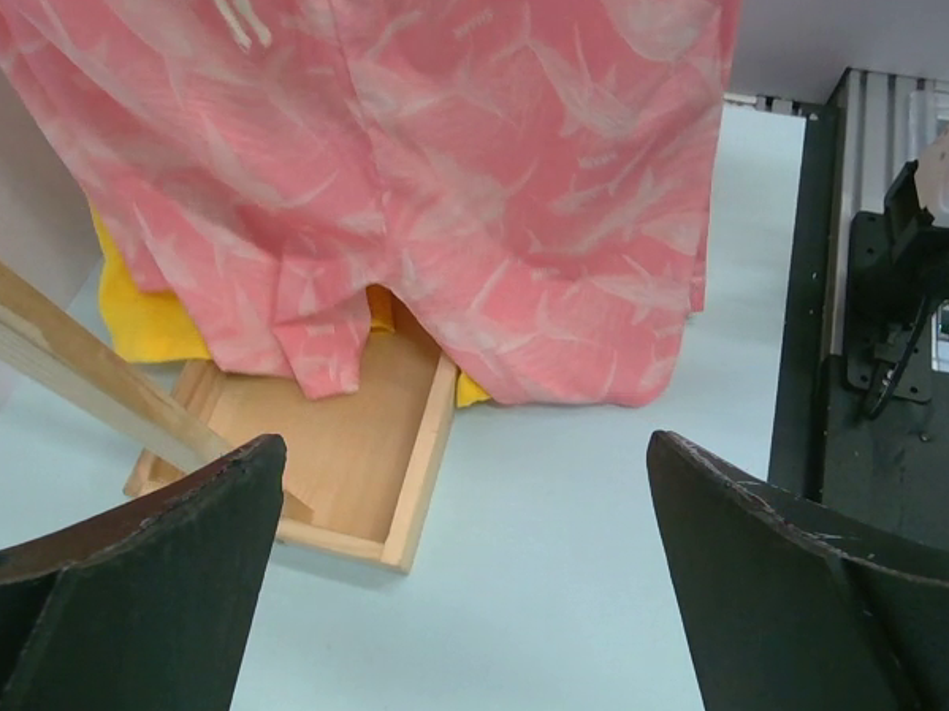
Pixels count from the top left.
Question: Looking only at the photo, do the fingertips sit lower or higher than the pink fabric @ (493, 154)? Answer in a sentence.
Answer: In the photo, the fingertips appear lower than the pink fabric @ (493, 154).

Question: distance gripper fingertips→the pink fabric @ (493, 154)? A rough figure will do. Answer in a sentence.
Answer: That's about 30 centimetres.

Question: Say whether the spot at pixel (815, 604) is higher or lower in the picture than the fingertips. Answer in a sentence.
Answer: The spot at pixel (815, 604) is lower in the picture.

